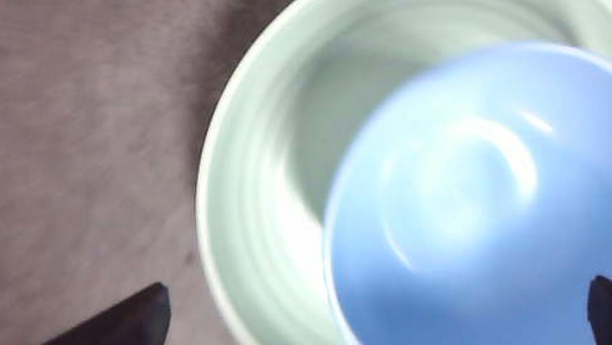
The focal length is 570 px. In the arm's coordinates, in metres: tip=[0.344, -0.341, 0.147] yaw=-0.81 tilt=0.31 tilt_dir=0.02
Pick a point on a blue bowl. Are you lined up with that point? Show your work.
Blue bowl: pixel (520, 171)
Where the gripper would land: (339, 219)
Error right in the image ≈ 0.087 m
Error up in the image ≈ 0.007 m
Image right, in the arm's axes = (cos(yaw), sin(yaw)) = (cos(-0.81), sin(-0.81)) = (0.689, -0.724)
Image up, in the arm's axes = (-sin(yaw), cos(yaw)) = (0.724, 0.689)
Move = error right × image right + error up × image up = 0.087 × (0.689, -0.724) + 0.007 × (0.724, 0.689) = (0.065, -0.058) m
Goal = tip + move = (0.344, -0.341) + (0.065, -0.058) = (0.409, -0.399) m
Length of the move = √(0.065² + (-0.058)²) = 0.087 m
Lined up (within 0.02 m)? 0.087 ≥ 0.02, so no
